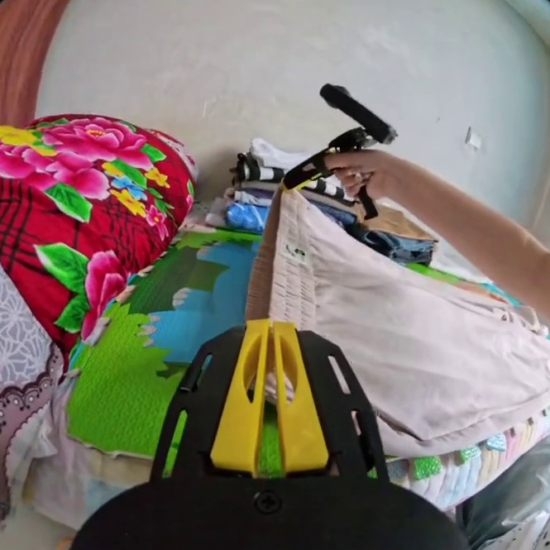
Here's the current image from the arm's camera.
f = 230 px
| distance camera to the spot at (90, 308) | 8.6 in. |
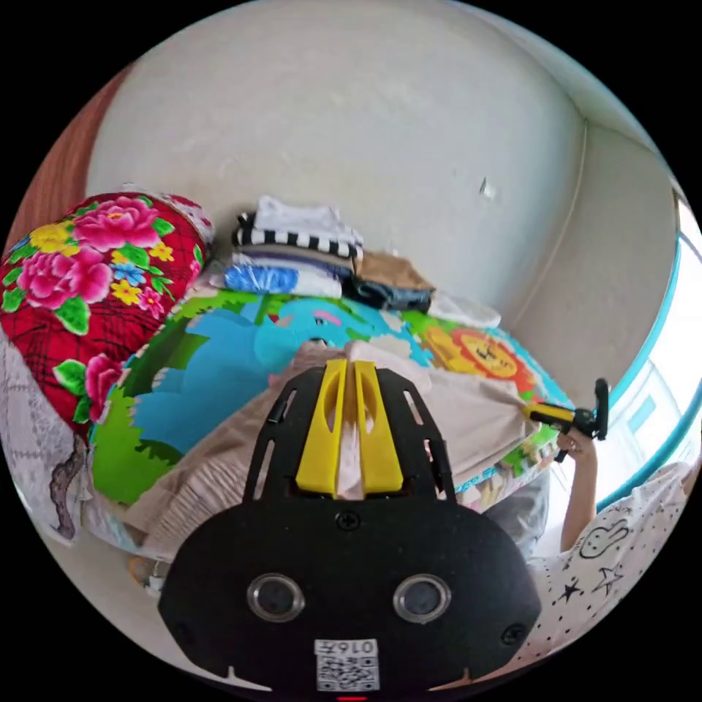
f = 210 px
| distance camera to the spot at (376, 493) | 2.3 in. |
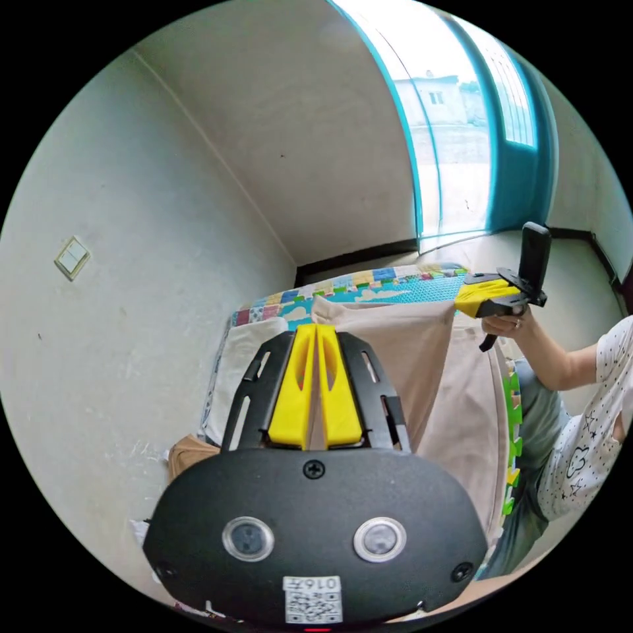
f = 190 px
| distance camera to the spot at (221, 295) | 35.3 in. |
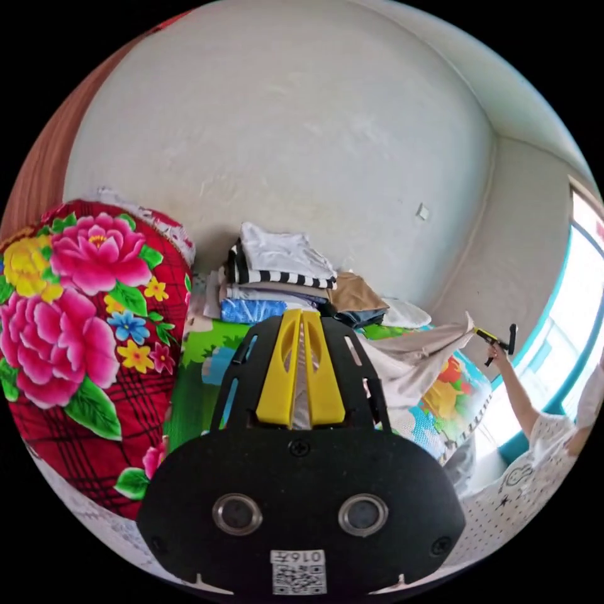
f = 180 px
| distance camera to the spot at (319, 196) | 33.7 in. |
